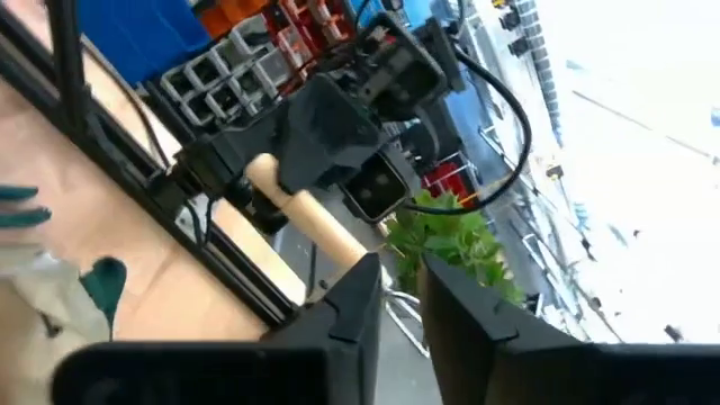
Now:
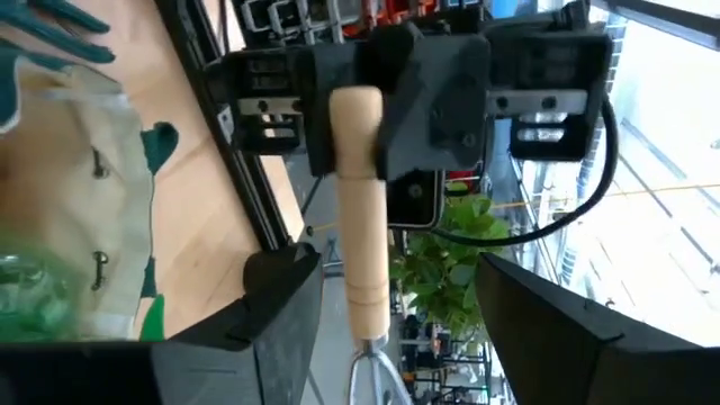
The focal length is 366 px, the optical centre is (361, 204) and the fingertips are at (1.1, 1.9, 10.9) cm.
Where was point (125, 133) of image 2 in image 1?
[66, 284]
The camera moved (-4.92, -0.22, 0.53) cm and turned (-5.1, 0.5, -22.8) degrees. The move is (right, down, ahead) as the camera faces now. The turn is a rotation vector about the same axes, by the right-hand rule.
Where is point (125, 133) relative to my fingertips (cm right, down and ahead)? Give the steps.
Match in image 1: (66, 284)
Lens distortion: small
Corrected for the turn = (66, 284) rotated by (5.1, -0.5, 22.8) degrees = (59, 131)
Disparity in x = 59 − 125 = -66 px
Pixels from centre = 59 − 361 = -302 px
Depth = (focal length × move right − pixels from centre × move ahead) ÷ disparity = (366 × (-4.92) − (-302) × 0.53) ÷ (-66) = (-1800.72 − (-160.06)) ÷ (-66) = -1640.66 ÷ (-66) = 24.9 cm
Right of the camera ≈ -16.3 cm
Down from the camera ≈ -4.9 cm
From the fingertips = (right, down, depth) − fingertips = (-16.3, -4.9, 24.9) − (1.1, 1.9, 10.9) = (-17.4, -6.8, 14.0) cm
If I closed now, would that point be between the fingertips? no
